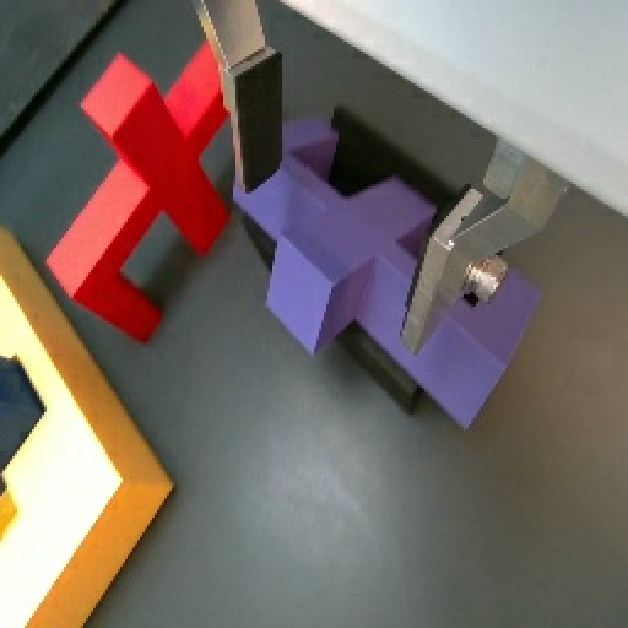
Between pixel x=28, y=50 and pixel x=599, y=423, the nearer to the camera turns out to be pixel x=599, y=423.
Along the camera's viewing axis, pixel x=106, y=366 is 28 cm out.
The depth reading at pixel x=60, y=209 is 33 cm.
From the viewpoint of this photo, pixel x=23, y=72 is 35 cm away.
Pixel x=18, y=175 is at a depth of 35 cm.
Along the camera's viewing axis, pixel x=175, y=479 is 24 cm out.
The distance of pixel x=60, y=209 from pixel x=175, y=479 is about 21 cm.
